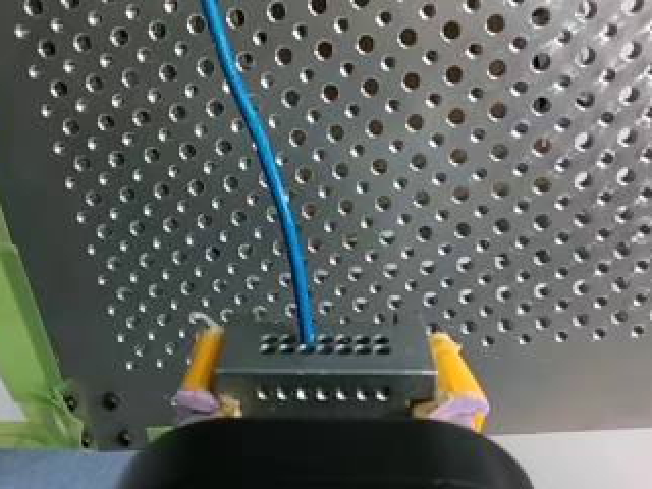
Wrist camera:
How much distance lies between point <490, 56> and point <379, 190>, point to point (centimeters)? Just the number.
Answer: 8.4
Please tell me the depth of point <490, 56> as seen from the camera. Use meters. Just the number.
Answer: 0.294
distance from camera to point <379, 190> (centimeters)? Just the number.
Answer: 32.5
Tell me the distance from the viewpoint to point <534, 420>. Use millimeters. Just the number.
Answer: 372
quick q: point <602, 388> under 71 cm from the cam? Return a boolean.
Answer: true
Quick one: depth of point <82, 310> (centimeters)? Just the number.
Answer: 37.5
